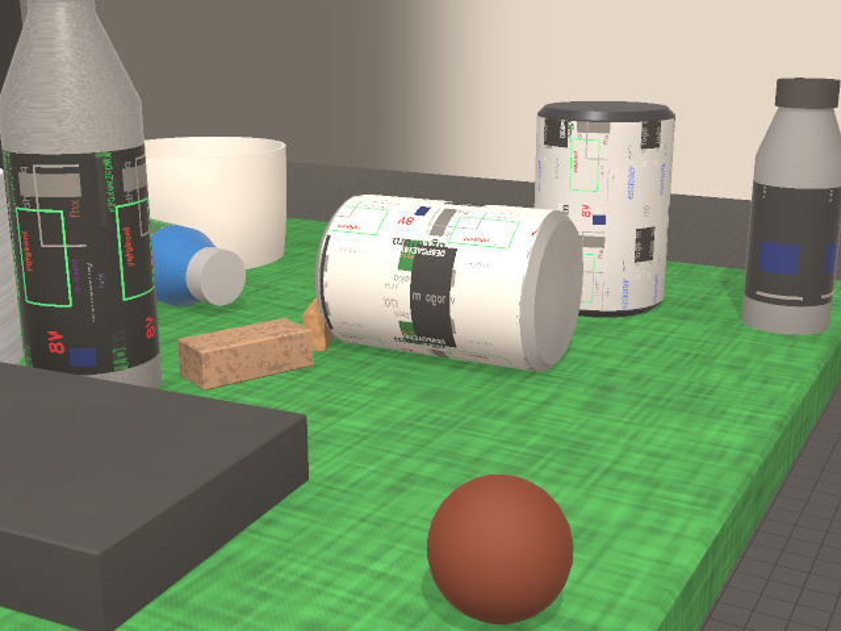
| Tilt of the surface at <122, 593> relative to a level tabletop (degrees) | 90° |
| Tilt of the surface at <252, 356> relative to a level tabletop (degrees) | 90° |
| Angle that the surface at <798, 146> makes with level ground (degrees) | 70° |
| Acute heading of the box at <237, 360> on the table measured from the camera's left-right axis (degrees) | 37° |
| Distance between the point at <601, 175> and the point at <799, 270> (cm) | 11.0 cm |
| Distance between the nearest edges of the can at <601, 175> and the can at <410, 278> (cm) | 4.9 cm |
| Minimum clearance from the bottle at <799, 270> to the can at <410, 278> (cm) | 10.2 cm |
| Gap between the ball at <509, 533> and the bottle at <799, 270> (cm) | 28.8 cm |
